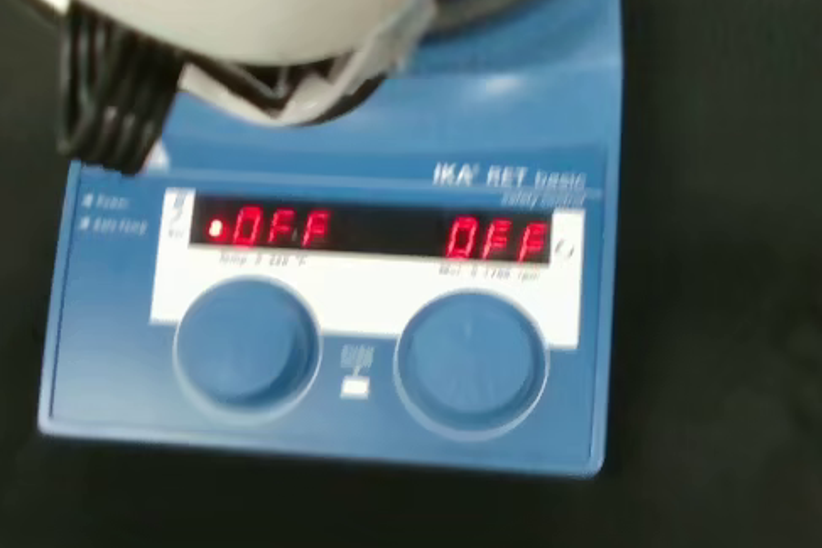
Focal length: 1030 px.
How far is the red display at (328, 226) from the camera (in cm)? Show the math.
True size ≈ 10.1 cm
Endpoints: (202, 219), (548, 240)
Apparent size = √((548 - 202)² + (240 - 219)²) = 347 px
Depth = focal length × true size / apparent size = 1030 × 10.1 / 347 = 30.0 cm
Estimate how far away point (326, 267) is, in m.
0.298
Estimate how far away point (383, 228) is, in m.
0.300
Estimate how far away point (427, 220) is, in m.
0.300
